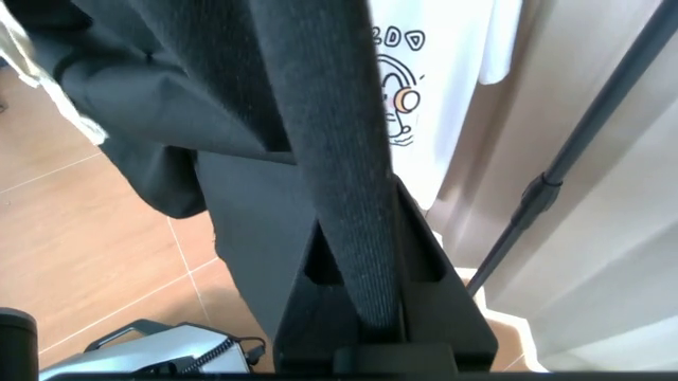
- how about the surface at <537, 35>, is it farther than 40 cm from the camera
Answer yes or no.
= Yes.
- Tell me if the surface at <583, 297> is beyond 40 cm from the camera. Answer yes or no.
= Yes.
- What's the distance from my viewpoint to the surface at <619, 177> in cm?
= 55.6
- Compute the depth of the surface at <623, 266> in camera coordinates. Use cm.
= 69.1
